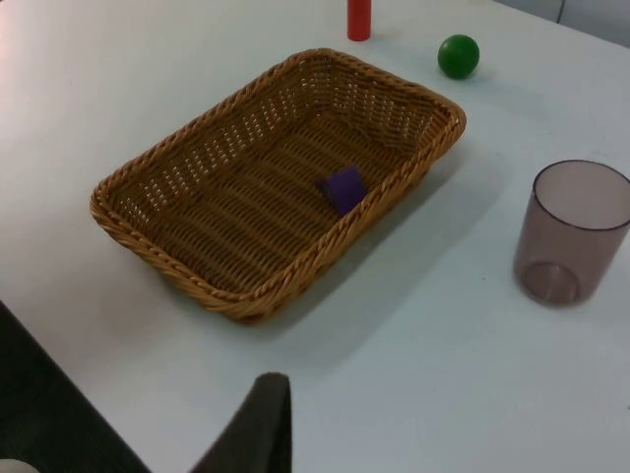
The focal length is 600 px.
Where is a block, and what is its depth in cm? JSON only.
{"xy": [345, 187], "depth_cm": 51.8}
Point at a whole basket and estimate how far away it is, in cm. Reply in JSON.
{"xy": [176, 266], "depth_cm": 42.9}
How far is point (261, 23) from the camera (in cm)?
77.9
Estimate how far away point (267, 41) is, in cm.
74.7
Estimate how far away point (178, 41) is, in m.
0.76
